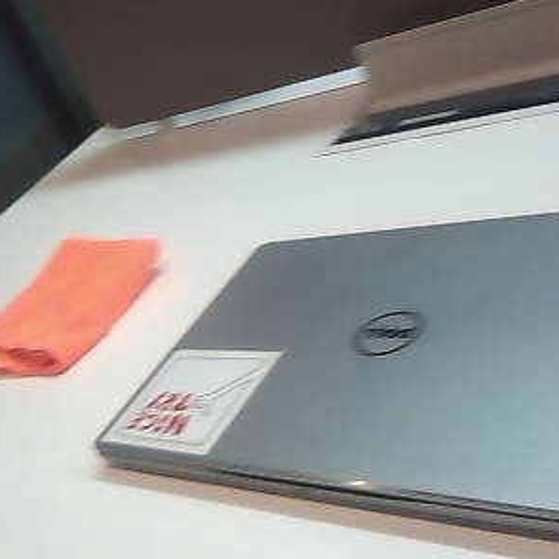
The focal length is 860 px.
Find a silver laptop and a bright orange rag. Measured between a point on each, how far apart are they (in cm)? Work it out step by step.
Silver laptop: pixel (504, 375), depth ≈ 42.5 cm
Bright orange rag: pixel (69, 308), depth ≈ 77.0 cm
Gap in the image plane ≈ 25.4 cm
Depth gap = 77.0 - 42.5 = 34.5 cm
Straight-line distance = √(gap in the image plane² + depth gap²) = √(25.4² + 34.5²) = 42.8 cm
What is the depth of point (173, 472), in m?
0.513
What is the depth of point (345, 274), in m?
0.572
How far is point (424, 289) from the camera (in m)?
0.515
